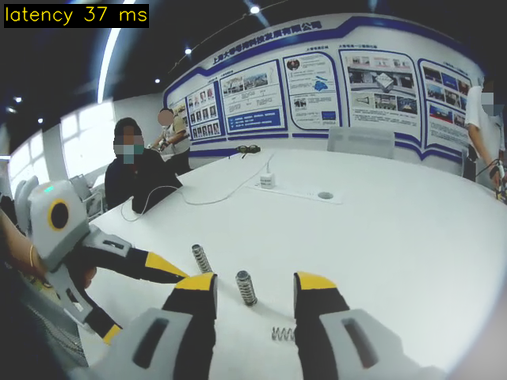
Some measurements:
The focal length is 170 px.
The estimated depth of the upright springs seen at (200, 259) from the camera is 19.8 cm.
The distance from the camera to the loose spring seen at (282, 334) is 12.9 cm.
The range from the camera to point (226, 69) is 221.9 cm.
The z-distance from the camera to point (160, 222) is 37.9 cm.
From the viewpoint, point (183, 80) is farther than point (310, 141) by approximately 85.5 cm.
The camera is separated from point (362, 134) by 76.8 cm.
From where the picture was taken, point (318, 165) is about 65.8 cm away.
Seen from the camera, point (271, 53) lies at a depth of 169.4 cm.
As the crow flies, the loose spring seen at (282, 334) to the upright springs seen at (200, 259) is 13.7 cm.
